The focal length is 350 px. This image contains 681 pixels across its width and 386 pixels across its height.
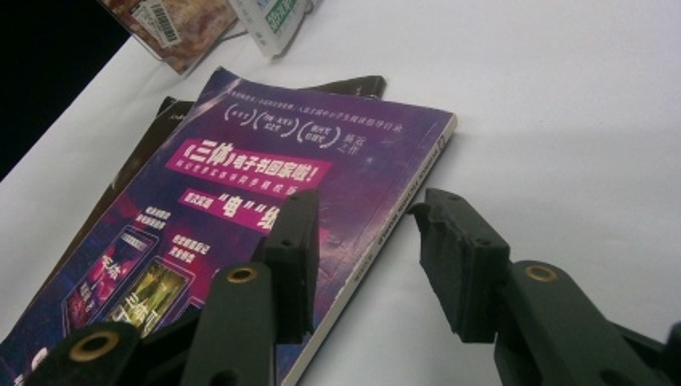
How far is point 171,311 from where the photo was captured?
0.577ft

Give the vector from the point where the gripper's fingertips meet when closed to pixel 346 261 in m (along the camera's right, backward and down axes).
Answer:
(-0.006, -0.032, 0.022)

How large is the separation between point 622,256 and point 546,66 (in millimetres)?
93

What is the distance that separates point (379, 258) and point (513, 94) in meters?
0.10

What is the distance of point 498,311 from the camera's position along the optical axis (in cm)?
7.2

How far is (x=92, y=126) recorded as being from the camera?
1.360 feet

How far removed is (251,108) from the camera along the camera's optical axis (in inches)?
9.45

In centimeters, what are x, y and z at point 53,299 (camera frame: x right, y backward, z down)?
(-18.6, -22.5, 6.9)

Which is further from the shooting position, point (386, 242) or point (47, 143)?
point (47, 143)

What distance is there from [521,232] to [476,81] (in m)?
0.09

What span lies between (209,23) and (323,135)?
21.0 cm

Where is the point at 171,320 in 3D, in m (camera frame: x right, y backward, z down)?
(-0.084, -0.173, 0.063)

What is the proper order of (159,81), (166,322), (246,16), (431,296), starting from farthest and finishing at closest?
(159,81) > (246,16) > (166,322) > (431,296)

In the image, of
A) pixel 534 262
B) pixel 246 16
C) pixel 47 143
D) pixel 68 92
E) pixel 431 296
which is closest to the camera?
pixel 534 262

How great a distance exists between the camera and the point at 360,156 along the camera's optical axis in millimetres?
172

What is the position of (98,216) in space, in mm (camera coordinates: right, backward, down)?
(-184, -265, 18)

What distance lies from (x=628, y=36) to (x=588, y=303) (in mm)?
145

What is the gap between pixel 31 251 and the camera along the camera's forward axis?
0.988ft

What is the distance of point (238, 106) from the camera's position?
247 millimetres

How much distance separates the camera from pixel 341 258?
14.6 cm

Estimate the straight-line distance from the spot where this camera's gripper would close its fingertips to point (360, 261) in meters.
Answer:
0.04

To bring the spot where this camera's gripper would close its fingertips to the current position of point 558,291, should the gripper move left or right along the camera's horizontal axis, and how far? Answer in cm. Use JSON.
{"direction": "right", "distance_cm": 3.1}

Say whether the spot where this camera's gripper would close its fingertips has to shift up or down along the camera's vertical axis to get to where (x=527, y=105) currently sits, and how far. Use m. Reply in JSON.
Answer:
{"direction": "up", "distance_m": 0.045}

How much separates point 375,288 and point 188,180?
0.15 m

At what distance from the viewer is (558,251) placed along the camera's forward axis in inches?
4.55

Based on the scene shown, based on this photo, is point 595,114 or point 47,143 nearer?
point 595,114
